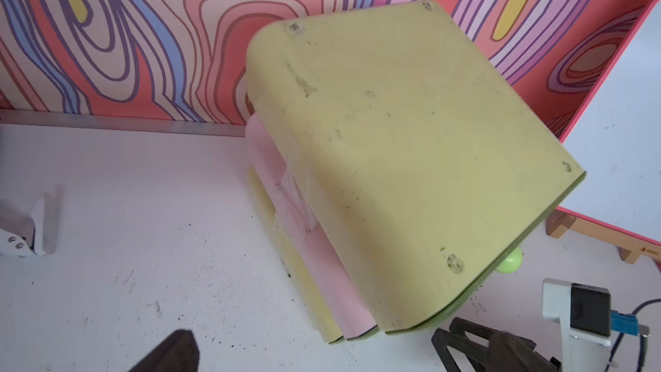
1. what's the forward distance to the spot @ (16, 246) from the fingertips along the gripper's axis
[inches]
6.0 inches
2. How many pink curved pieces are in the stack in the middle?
One
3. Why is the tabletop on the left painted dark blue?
The tabletop isn't dark blue; it is white or pale grey.
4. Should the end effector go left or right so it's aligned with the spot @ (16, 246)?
left
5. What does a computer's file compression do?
It makes files take up less storage space.
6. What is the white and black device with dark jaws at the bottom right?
A robot gripper
